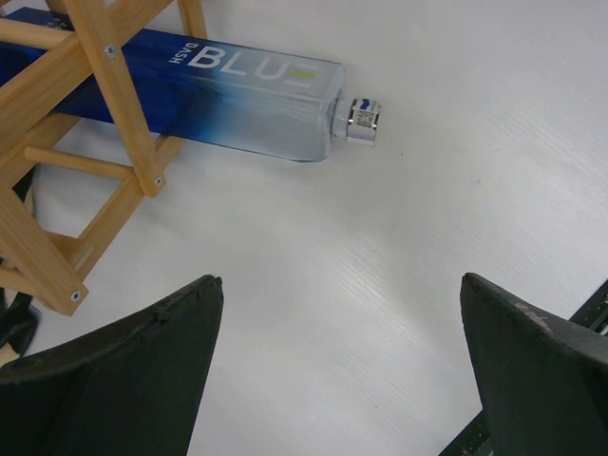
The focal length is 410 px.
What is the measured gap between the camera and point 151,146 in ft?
1.03

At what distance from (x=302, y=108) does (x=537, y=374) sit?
0.23m

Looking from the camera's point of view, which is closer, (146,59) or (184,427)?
(184,427)

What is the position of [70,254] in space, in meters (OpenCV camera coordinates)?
(-0.143, 0.016, 0.268)

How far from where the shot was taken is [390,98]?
1.202 ft

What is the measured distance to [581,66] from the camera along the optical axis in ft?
1.07

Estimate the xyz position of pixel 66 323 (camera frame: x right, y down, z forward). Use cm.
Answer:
(-25.0, 10.2, 46.0)

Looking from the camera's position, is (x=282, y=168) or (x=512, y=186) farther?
(x=282, y=168)

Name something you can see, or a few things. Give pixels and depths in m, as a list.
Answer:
- blue bottle [221, 95]: 0.294 m
- rack [7, 218]: 0.215 m
- worktop [505, 142]: 0.346 m

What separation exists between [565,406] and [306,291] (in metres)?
0.33

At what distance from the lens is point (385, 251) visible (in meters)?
0.38

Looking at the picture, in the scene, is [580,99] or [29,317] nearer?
[580,99]

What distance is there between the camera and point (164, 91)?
0.31 meters

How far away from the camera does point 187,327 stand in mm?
117

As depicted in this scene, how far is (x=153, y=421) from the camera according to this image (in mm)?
97

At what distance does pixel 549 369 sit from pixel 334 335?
0.33 meters

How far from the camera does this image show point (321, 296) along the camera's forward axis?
39.5cm

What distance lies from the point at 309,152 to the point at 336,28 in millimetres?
145
